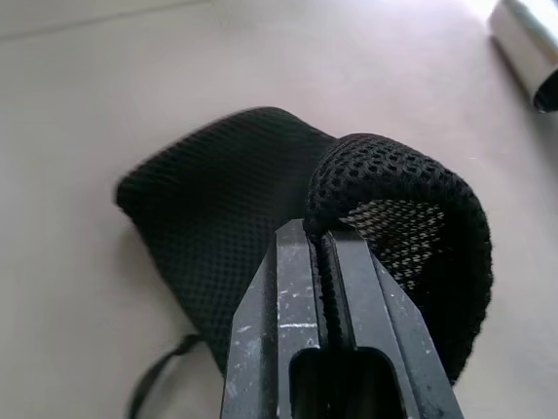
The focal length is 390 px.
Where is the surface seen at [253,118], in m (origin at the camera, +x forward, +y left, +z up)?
(0.173, 0.011, 0.041)

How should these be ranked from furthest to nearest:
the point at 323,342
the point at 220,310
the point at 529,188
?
1. the point at 529,188
2. the point at 220,310
3. the point at 323,342

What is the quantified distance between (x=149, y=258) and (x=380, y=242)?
89 millimetres

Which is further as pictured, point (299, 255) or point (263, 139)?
point (263, 139)

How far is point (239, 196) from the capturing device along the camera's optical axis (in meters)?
0.134

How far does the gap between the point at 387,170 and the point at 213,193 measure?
0.262 ft

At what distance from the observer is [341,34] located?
0.789 feet

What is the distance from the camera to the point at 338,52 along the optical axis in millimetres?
232

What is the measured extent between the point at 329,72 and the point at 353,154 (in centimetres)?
14.4

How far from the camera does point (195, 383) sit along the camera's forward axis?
0.134m

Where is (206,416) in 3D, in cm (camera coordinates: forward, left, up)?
(13.1, 2.4, -7.0)

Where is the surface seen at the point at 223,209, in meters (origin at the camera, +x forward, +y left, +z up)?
(0.132, 0.019, 0.000)

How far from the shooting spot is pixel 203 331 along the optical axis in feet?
0.429

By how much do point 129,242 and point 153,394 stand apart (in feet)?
0.182

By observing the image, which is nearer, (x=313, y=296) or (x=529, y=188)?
(x=313, y=296)

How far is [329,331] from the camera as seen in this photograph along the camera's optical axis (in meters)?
0.063

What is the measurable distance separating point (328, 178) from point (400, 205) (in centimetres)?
2.4

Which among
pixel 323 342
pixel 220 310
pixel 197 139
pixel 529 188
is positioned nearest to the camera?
pixel 323 342

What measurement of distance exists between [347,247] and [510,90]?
0.850 ft

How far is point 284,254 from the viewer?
75mm

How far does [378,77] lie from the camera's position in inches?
9.15

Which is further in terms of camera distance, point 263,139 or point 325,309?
point 263,139

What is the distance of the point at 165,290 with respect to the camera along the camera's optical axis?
14.5cm
